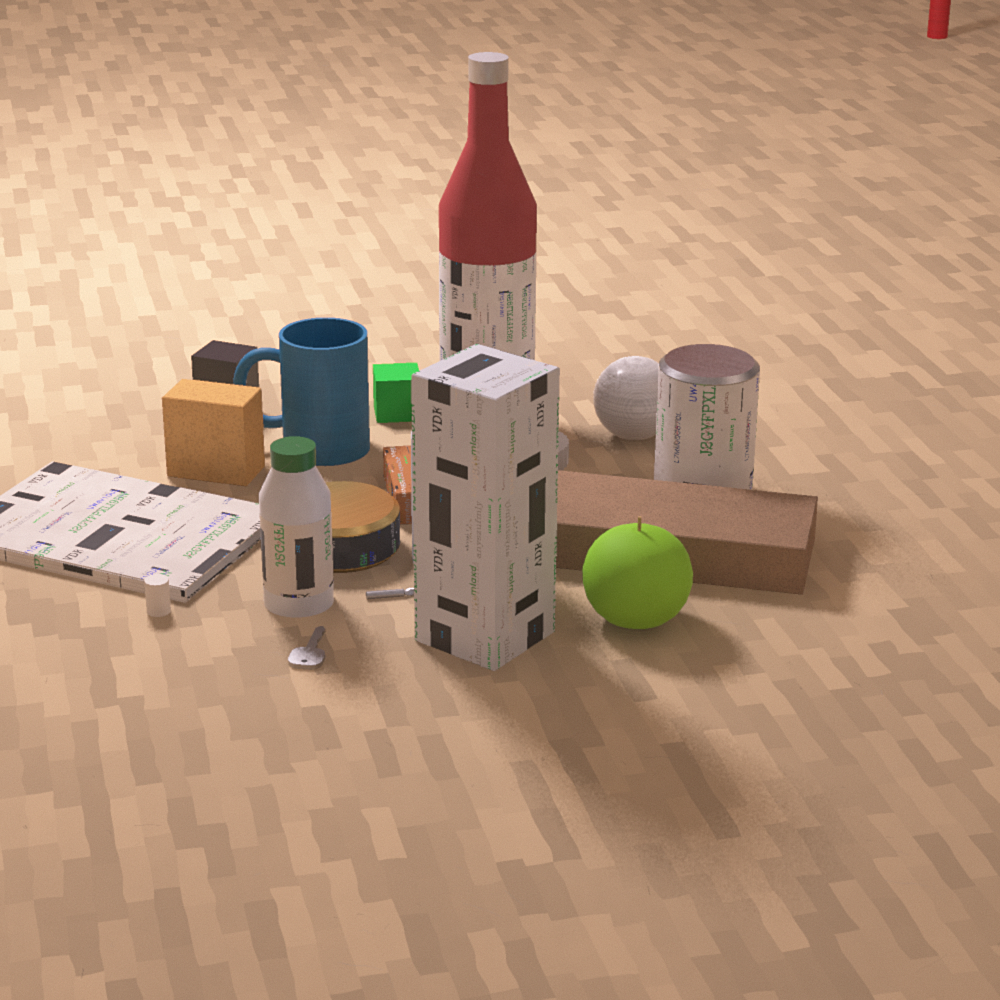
farther target (the bottle @ (487, 229), point (81, 779)):
the bottle @ (487, 229)
distance from camera to the block @ (393, 391):
1.74 m
the cap @ (157, 595) z-depth:
1.45 m
depth reading for point (449, 451):
1.35 m
